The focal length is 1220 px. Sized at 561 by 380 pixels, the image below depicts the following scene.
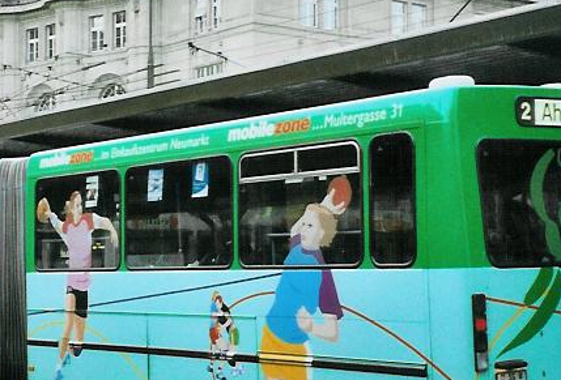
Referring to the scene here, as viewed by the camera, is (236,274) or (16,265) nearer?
(236,274)

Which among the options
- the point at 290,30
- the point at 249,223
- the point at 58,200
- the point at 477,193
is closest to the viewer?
the point at 477,193

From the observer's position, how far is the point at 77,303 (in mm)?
12845

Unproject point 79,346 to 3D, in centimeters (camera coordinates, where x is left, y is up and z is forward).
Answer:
(214, -167, 1284)

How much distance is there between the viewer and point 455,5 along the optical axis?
60.7 feet

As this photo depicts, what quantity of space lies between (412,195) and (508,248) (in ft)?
2.65

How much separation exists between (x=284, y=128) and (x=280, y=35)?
8.98 metres

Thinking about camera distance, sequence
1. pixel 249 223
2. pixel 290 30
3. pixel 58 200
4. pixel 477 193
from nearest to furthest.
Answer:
pixel 477 193 < pixel 249 223 < pixel 58 200 < pixel 290 30

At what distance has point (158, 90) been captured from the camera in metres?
14.9

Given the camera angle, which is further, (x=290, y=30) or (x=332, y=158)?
(x=290, y=30)

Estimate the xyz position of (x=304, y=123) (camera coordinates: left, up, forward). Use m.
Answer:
(-0.20, 0.56, 10.30)

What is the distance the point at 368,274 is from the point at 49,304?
4.96 metres

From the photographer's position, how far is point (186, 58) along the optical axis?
2241cm

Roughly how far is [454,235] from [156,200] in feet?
12.4

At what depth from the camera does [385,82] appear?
13795mm

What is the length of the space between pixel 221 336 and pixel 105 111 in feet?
18.8

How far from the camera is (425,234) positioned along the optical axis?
914 cm

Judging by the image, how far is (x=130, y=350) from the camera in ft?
39.6

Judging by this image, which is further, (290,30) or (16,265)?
(290,30)

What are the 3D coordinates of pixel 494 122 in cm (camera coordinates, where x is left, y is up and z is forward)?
(-161, 51, 923)

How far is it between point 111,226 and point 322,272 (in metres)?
3.18

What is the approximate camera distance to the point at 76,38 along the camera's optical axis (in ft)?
80.9

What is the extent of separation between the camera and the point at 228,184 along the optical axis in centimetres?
1101
